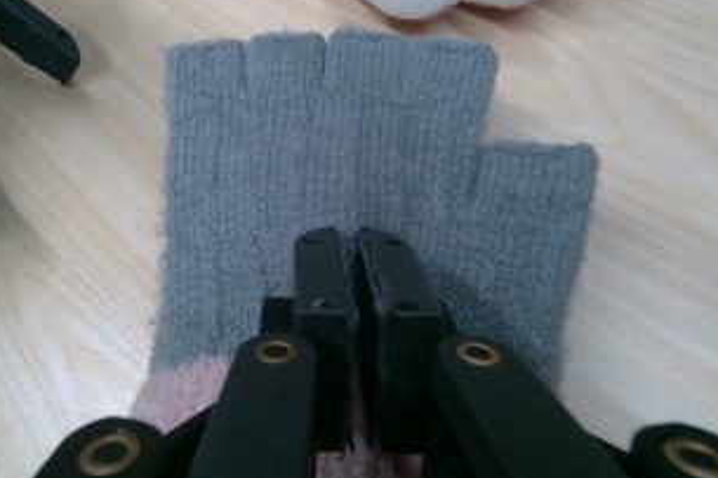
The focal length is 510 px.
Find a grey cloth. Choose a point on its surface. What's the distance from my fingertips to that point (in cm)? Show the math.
Where the fingertips would meet: at (336, 260), depth ≈ 11.2 cm
Grey cloth: at (328, 128), depth ≈ 13.5 cm
Ahead = object depth − fingertip depth = 13.5 − 11.2 = 2.3 cm
Right of the fingertips ≈ 0.0 cm
Down from the fingertips ≈ -3.3 cm
Straight-line distance = √(ahead² + right² + down²) = √(2.3² + 0.0² + (-3.3)²) = 4.0 cm
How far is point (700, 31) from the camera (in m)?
0.170
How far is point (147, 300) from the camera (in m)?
0.167
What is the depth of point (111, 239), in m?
0.180
